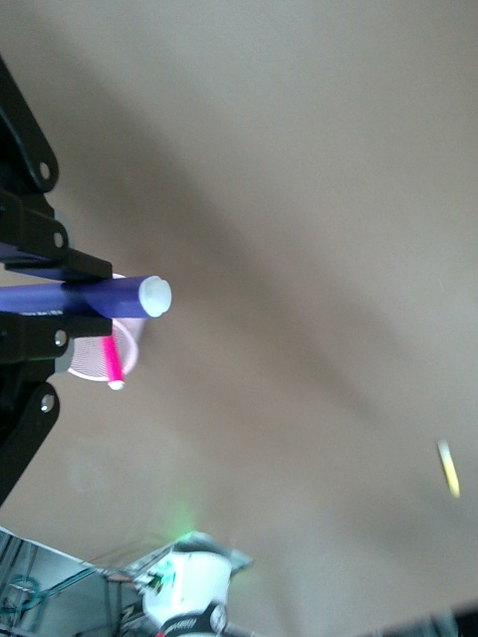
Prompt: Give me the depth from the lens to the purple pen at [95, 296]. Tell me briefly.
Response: 14.9 centimeters from the camera.

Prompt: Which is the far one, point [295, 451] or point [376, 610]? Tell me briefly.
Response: My answer is point [376, 610].

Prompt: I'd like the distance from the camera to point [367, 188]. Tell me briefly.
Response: Approximately 41.7 centimeters.

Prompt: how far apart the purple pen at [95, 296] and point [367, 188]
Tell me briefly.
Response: I'd say 36.0 centimeters.

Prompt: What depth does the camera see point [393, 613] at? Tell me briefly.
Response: Maybe 104.0 centimeters.

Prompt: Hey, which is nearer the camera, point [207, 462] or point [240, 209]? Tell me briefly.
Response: Pretty sure it's point [240, 209].

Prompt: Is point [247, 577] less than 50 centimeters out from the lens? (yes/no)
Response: no

